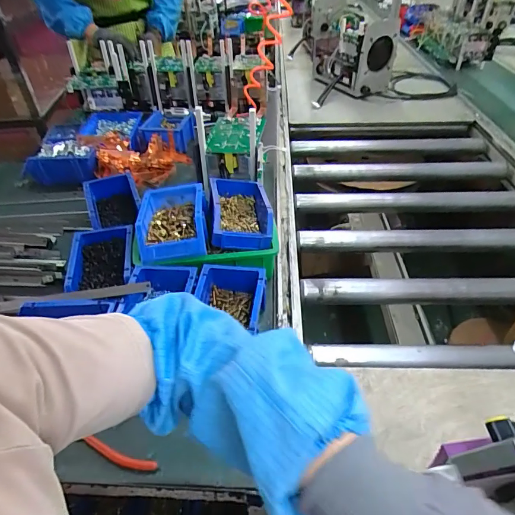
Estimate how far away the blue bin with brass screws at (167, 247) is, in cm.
64.2
